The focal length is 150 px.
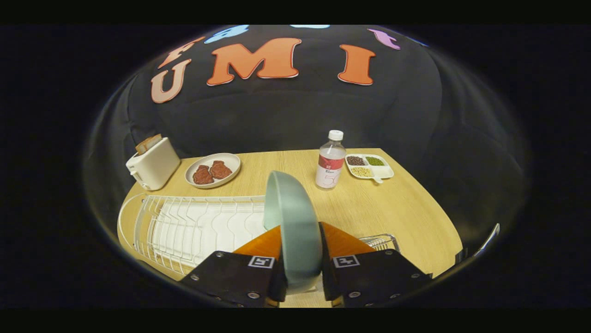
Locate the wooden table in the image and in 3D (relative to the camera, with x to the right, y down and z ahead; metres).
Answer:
[415,212], at (0.325, 0.129, 0.316)

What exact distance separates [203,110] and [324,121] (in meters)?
0.513

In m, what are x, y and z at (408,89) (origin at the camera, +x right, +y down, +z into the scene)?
(0.507, -0.441, 0.452)

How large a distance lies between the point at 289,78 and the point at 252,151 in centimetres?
38.9

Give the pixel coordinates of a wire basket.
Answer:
(381, 240)

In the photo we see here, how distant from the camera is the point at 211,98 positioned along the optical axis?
46.0 centimetres

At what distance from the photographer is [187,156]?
0.630 m

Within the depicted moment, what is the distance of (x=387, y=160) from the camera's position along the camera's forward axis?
549 millimetres

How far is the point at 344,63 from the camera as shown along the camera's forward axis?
407 mm

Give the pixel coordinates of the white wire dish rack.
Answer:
(184, 226)

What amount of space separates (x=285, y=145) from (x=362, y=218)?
46.7cm

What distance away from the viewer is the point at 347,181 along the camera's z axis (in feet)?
1.411

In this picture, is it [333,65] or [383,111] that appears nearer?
[333,65]

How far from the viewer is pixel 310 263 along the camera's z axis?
8.2cm

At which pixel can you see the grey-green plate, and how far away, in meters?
(293, 226), 0.096 meters

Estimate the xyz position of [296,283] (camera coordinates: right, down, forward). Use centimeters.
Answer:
(-0.2, 8.6, 7.6)

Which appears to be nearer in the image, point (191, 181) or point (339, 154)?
point (339, 154)

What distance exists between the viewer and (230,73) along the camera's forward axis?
0.402 metres

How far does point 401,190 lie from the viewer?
1.304 feet

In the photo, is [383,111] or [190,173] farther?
[383,111]

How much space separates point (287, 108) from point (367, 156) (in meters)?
0.370
